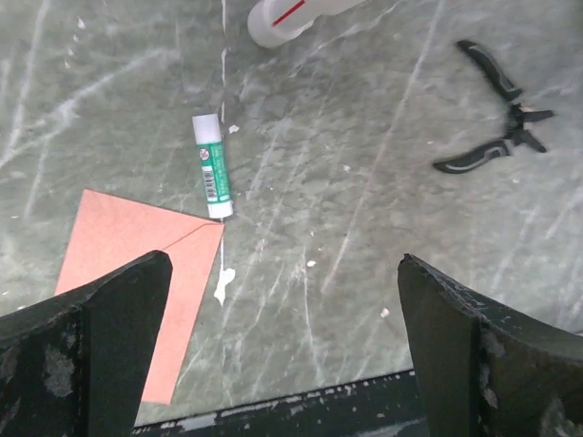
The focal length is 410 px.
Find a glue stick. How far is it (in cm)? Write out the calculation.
Location: (204, 123)
Edges: (204, 115), (223, 218)
Size in the image = √((223 - 204)² + (218 - 115)²) = 105 px
True size ≈ 8.3 cm
Distance = focal length · true size / size in the image = 410 · 8.3 / 105 = 32.4 cm
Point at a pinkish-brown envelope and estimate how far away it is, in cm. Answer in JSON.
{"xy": [124, 228], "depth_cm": 31.8}
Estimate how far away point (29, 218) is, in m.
0.293
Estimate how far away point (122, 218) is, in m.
0.316
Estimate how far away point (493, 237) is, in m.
0.475
